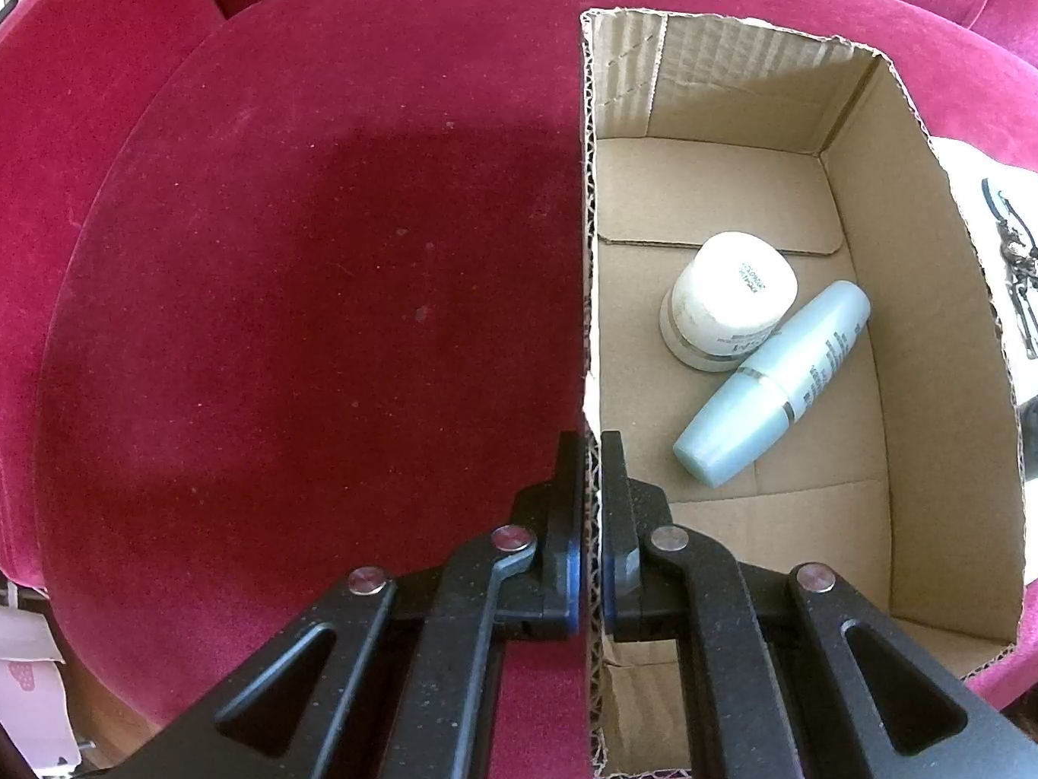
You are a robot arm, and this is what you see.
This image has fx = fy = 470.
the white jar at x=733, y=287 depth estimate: 12.7 cm.
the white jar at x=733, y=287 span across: 3.2 cm.
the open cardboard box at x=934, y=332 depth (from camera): 12.2 cm.
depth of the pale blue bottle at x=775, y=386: 12.9 cm.
